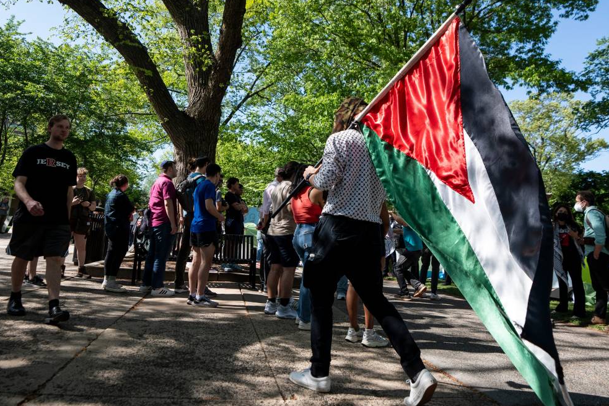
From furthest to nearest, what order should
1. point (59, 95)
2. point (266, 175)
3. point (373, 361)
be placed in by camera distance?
point (266, 175), point (59, 95), point (373, 361)

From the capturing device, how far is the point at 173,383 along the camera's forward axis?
3.27 meters

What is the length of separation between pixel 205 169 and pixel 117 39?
15.1ft

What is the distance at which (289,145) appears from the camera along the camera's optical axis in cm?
2899

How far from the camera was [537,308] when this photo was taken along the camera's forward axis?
2.70 meters

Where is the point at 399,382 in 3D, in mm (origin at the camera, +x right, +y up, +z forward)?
(715, -1348, 3658)

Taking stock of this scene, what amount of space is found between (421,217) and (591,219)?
15.9 ft

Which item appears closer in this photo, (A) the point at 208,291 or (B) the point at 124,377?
(B) the point at 124,377

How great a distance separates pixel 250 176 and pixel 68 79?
1315 cm

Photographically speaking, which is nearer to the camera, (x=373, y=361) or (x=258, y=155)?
(x=373, y=361)

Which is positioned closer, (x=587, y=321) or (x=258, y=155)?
(x=587, y=321)

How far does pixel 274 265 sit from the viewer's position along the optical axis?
6.34 m

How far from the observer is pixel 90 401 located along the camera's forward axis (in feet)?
9.40

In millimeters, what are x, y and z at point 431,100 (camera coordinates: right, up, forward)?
(943, 764, 3628)

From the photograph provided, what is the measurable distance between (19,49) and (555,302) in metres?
30.7

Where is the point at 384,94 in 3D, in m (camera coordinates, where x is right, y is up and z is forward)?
(0.62, 0.85, 3.82)

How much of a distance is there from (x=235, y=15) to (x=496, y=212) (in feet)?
28.5

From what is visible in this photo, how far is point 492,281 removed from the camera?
2.98 m

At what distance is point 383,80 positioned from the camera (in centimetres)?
1936

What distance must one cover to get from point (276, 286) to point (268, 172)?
89.4 feet

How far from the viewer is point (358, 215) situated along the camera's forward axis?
11.1 feet

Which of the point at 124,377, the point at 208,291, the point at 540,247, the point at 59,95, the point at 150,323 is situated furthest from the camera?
the point at 59,95

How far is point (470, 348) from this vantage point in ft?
16.6
